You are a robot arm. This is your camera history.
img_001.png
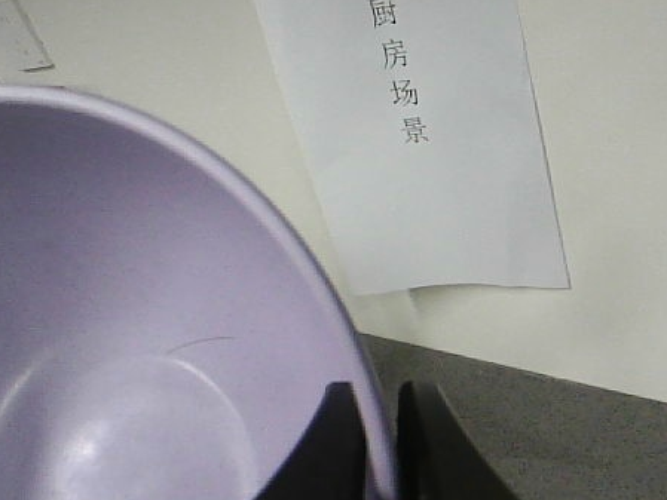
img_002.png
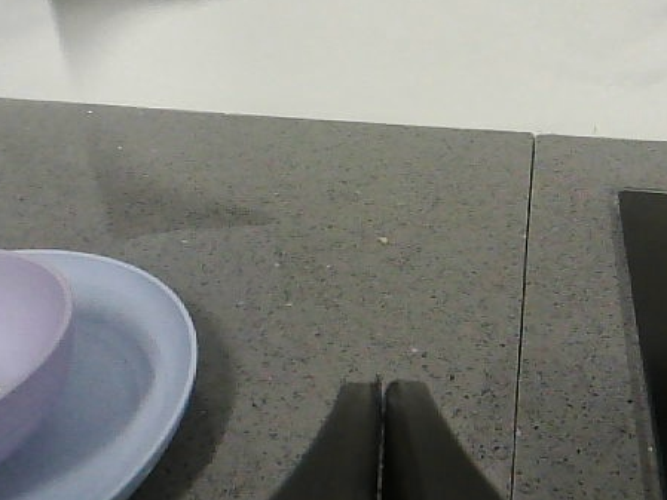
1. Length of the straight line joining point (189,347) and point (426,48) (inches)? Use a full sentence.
Taking depth into account, point (189,347) and point (426,48) are 14.1 in apart.
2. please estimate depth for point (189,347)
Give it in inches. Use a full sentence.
The estimated depth of point (189,347) from the camera is 13.2 in.
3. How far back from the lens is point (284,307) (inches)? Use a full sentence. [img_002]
The z-distance from the camera to point (284,307) is 16.1 in.
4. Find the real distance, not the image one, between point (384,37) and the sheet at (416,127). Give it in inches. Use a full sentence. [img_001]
The 3D distance between point (384,37) and the sheet at (416,127) comes to 3.0 in.
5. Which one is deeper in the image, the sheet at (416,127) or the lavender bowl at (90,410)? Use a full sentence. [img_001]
Ranking the lavender bowl at (90,410) and the sheet at (416,127) by depth, the farther comes out as the sheet.
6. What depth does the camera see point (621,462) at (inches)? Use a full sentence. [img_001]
In camera coordinates, point (621,462) has a depth of 22.9 in.
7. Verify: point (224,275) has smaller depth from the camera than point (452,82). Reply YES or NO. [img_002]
YES
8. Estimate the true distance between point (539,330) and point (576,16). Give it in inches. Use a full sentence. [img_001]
Point (539,330) and point (576,16) sit about 11.9 in from each other.
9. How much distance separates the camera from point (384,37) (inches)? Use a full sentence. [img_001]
The distance between the lens and point (384,37) is 22.2 in.
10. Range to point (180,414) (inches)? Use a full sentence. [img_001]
The distance between the lens and point (180,414) is 6.6 in.
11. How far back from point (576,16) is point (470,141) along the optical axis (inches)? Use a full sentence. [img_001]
With point (576,16) set to zero depth, point (470,141) sits at 4.0 in.
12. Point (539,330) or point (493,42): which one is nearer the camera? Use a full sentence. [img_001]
In the comparison between point (539,330) and point (493,42), the closer to the camera is point (493,42).
